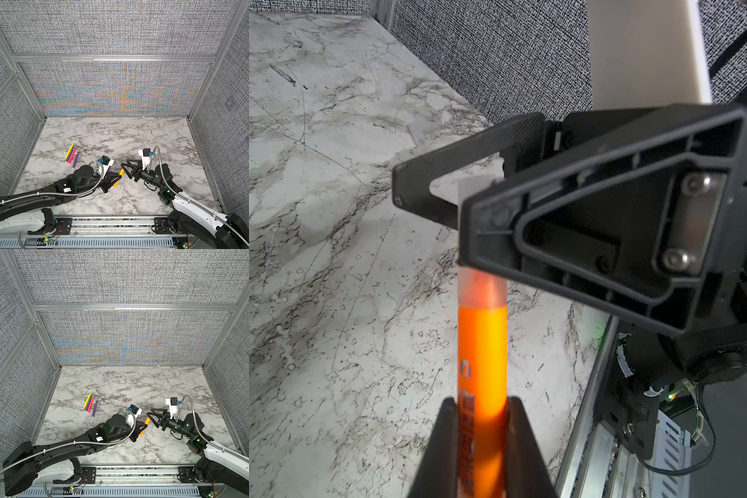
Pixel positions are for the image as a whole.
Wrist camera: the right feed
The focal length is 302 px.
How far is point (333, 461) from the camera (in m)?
0.21
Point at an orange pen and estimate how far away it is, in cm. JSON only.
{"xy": [483, 354], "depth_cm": 8.5}
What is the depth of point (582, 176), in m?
0.08
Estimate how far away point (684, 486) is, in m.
0.32
